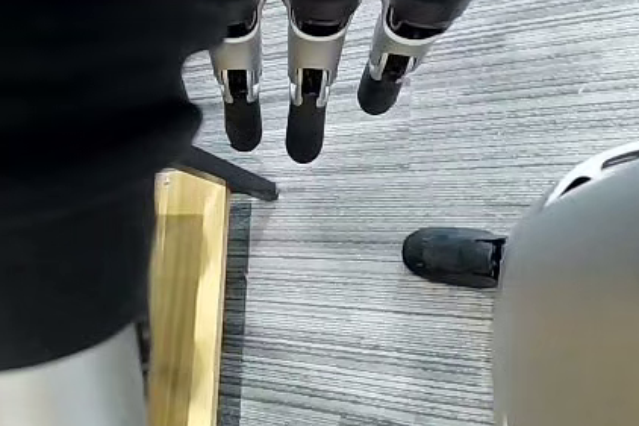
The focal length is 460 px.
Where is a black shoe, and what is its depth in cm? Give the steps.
Position in the image: (461, 258)
Edge pixels: (449, 283), (455, 227)
Size in pixels = sqrt((455 - 449)^2 + (283 - 227)^2) = 56 px
Physical size: about 6.3 cm
Depth = focal length * physical size / size in pixels = 460 * 6.3 / 56 = 51.8 cm
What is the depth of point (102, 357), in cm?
6.1
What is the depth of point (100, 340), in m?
0.060
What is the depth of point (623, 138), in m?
0.479
